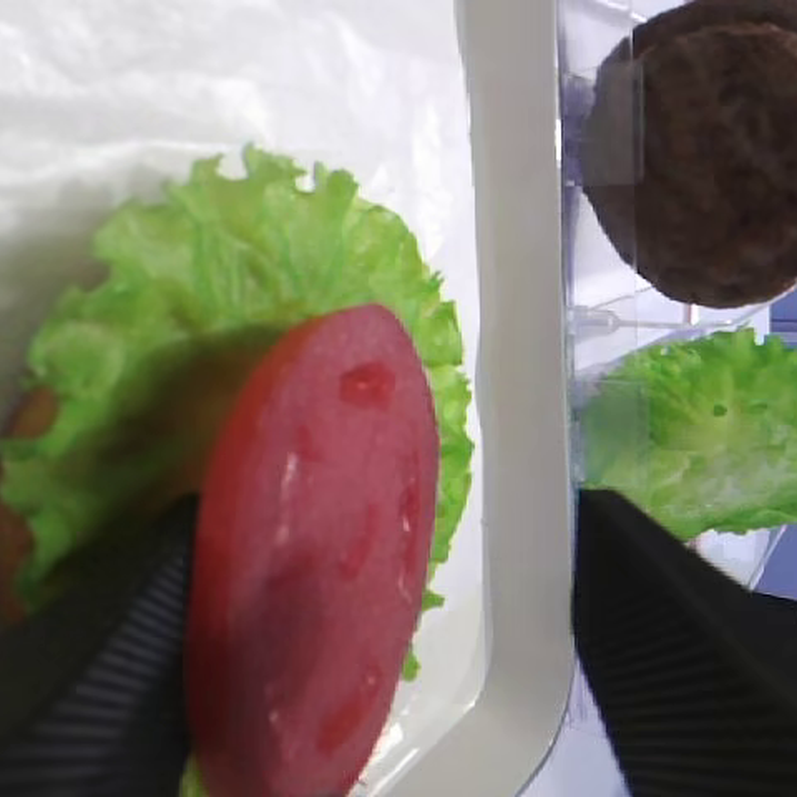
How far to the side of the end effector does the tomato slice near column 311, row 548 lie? Left: 0.013 m
